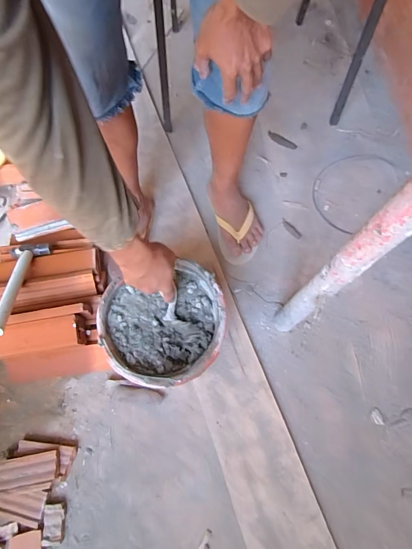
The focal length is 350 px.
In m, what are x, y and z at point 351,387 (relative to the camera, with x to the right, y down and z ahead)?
(0.301, 0.235, 0.755)

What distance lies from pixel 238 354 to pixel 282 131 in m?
0.66

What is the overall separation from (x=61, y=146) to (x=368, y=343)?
2.419 ft

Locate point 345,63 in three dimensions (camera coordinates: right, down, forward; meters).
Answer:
(0.443, -0.682, 1.134)

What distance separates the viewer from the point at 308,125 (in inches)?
40.66

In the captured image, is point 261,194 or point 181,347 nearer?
point 181,347

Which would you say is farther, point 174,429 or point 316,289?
point 174,429

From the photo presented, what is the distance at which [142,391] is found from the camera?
2.414ft

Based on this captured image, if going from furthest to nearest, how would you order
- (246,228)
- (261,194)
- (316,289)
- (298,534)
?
(261,194)
(246,228)
(298,534)
(316,289)

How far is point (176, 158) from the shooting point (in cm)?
97.4

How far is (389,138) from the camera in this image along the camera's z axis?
1.01m

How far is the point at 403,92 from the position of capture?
978 millimetres

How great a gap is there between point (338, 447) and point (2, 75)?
788 millimetres

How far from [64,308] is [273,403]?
0.47 metres

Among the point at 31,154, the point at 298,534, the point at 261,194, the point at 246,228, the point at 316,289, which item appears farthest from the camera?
the point at 261,194

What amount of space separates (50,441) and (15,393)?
133 millimetres

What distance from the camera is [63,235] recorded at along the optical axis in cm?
84.6

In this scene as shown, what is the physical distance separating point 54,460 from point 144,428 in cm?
17.9

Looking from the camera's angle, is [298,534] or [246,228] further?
[246,228]

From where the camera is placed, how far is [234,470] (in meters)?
0.68

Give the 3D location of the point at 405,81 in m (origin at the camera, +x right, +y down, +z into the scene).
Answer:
(0.533, -0.522, 0.962)

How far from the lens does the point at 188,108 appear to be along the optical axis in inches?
41.21

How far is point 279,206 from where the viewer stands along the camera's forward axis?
3.027 ft
